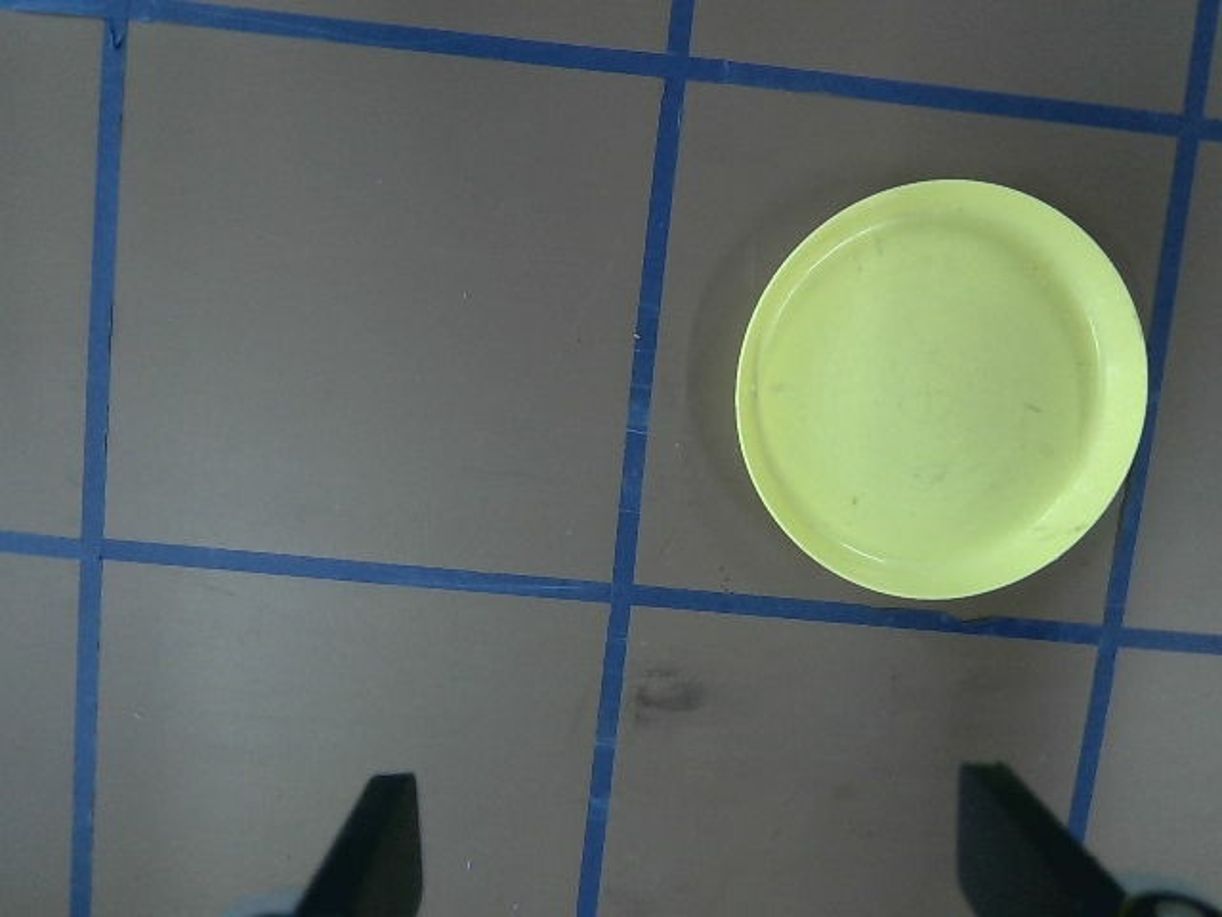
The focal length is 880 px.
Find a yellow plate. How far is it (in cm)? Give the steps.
Position in the image: (940, 396)
Edges: (792, 539), (1091, 240)
Span in the image = sqrt((1091 - 792)^2 + (539 - 240)^2) = 423 px
True span: about 18.3 cm
Depth = focal length * true span / span in the image = 880 * 18.3 / 423 = 38.1 cm
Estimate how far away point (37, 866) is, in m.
0.42
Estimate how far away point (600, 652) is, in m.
0.41
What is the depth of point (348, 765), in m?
0.42
